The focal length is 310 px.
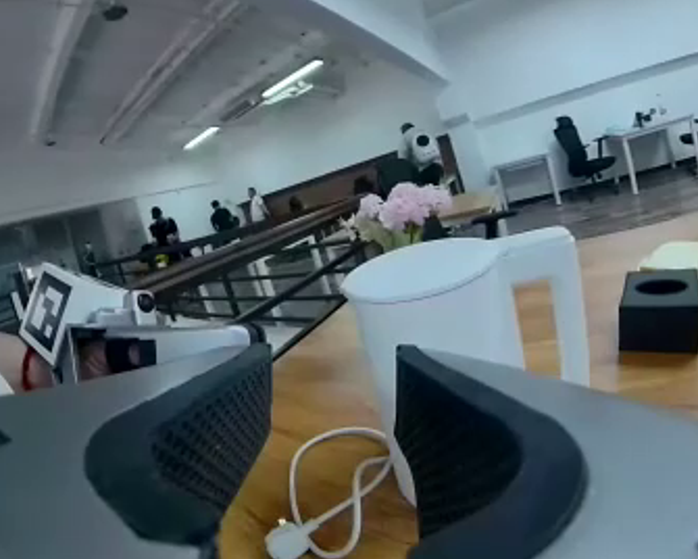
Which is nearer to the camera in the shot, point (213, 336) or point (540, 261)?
point (213, 336)

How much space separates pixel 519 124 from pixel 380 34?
3.014m

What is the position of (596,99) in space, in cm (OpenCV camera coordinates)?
(356.7, -226.3, 332.1)

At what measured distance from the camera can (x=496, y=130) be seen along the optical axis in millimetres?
4126

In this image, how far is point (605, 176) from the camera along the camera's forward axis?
3.736 meters

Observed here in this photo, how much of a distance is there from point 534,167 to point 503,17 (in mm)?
2272

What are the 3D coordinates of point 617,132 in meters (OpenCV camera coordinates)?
(3.577, -1.660, 3.146)

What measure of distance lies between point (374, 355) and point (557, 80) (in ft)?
16.686

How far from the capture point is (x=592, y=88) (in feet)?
10.762

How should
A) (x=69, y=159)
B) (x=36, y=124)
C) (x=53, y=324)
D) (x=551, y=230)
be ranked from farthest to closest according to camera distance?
(x=69, y=159) → (x=36, y=124) → (x=551, y=230) → (x=53, y=324)

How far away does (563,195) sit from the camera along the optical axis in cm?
412.7

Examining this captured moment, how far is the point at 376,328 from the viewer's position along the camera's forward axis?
248 mm

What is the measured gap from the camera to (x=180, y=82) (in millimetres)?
3682

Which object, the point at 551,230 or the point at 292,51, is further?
the point at 292,51

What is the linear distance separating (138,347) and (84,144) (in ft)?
21.486

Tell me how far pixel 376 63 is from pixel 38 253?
6712 mm

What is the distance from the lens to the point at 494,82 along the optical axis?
12.400ft

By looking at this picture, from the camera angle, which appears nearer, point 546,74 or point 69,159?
point 546,74

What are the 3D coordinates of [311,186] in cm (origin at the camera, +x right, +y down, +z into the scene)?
(-67.9, -166.5, 551.3)

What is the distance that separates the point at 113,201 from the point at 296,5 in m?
5.303

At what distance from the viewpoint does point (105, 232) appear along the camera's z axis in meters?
4.698

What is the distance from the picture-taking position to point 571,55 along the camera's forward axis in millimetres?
3154

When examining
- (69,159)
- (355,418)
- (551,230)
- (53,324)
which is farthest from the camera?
(69,159)
